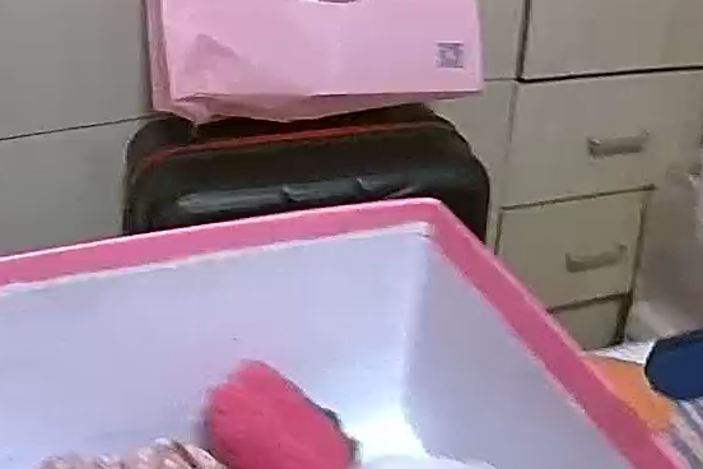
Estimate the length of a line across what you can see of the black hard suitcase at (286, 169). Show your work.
True size ≈ 35.6 cm
Edges: (127, 168), (486, 172)
Size in pixels = √((486 − 127)² + (172 − 168)²) = 359 px
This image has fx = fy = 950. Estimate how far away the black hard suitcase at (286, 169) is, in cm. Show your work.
Depth = focal length × true size / size in pixels = 950 × 35.6 / 359 = 94.2 cm
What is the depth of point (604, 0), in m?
1.11
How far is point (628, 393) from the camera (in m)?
0.43
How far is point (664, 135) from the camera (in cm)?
126.5
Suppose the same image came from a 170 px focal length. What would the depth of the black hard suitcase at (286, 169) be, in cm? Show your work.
Depth = focal length × true size / size in pixels = 170 × 35.6 / 359 = 16.9 cm
